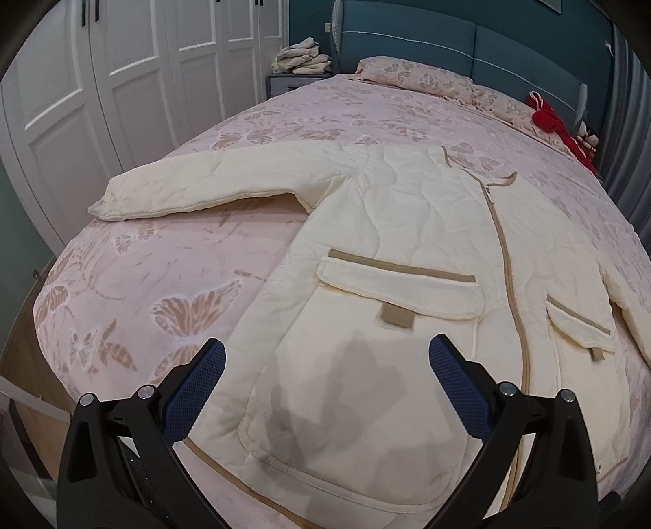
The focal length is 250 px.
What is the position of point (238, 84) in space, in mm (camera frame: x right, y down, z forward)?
(-552, -1138, 1211)

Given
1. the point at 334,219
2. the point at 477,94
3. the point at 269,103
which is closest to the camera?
the point at 334,219

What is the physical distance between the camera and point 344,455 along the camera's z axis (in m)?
0.12

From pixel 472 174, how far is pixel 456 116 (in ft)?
1.95

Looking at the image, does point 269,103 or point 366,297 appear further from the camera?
point 269,103

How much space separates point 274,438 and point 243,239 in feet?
0.69

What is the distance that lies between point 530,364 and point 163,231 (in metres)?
0.44

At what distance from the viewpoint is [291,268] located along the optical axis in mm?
219

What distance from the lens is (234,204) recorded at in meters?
0.32

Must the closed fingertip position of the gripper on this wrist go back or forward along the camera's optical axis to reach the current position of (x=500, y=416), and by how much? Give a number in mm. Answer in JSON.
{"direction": "back", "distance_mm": 79}

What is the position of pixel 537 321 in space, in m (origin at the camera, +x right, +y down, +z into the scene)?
(0.225, 0.060, 0.191)

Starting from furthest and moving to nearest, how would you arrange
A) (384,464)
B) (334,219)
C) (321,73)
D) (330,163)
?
(321,73)
(330,163)
(334,219)
(384,464)

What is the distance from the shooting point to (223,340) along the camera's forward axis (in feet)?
0.64

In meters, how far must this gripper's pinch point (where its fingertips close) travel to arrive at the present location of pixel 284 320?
0.06

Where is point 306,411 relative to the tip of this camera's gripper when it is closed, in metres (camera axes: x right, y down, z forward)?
(-0.012, 0.057, 0.007)

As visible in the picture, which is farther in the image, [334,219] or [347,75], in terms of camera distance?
[347,75]

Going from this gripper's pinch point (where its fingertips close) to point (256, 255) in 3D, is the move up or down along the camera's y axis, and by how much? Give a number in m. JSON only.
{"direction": "up", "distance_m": 0.045}

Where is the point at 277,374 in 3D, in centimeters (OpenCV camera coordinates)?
(-3.2, 7.3, 15.4)

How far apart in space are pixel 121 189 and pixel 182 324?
0.31 metres

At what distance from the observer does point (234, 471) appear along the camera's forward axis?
112mm

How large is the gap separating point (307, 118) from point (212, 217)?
430 millimetres

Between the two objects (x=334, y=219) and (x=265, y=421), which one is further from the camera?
(x=334, y=219)

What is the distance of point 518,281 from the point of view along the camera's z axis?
0.758ft

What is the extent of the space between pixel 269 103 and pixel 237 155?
46.4cm

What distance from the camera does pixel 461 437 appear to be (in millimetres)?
125

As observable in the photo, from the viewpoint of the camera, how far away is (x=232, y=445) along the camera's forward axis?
0.408 ft

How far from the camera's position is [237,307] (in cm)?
21.9
